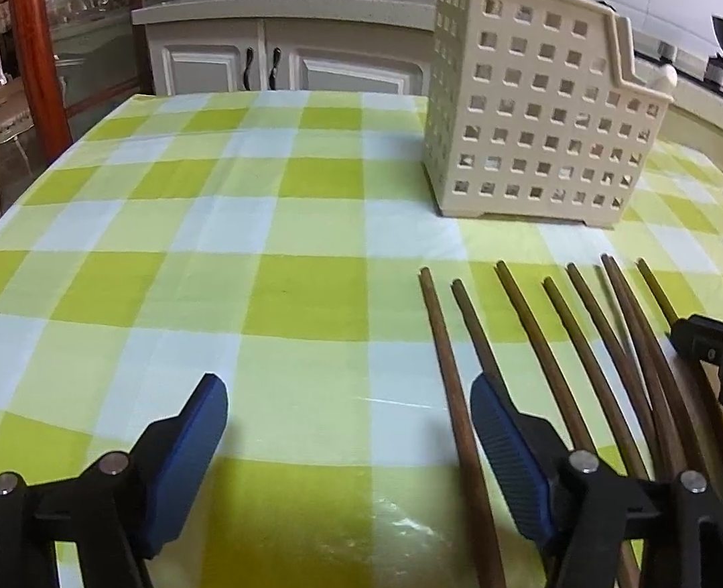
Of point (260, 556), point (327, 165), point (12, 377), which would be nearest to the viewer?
point (260, 556)

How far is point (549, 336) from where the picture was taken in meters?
0.187

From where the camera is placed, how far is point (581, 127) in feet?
0.667

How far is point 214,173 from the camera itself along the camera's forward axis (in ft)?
0.919

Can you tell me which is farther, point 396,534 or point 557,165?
point 557,165

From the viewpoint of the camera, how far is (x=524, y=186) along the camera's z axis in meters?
0.234

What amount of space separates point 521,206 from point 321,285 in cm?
13.8

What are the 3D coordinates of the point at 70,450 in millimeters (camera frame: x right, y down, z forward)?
(-118, 66, 129)

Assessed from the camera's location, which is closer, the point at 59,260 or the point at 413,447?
the point at 413,447

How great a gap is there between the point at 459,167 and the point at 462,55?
0.066 m

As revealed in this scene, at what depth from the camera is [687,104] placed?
1.294ft

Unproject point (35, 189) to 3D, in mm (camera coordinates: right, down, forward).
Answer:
(-282, -87, 268)

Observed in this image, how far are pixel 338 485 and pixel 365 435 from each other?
22 mm

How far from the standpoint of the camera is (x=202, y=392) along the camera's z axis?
10.4cm

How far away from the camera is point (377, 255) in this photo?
0.223 meters

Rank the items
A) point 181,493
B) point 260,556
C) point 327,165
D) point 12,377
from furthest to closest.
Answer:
point 327,165, point 12,377, point 260,556, point 181,493

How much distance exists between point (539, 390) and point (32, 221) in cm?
34.5

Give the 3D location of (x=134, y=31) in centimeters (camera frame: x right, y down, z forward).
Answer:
(-65.2, -75.1, 88.0)

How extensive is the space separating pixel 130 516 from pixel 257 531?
2.73 inches

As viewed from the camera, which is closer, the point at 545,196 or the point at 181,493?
the point at 181,493

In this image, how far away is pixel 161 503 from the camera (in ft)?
0.220

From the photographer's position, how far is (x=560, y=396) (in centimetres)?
16.1

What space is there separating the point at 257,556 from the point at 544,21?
261 millimetres
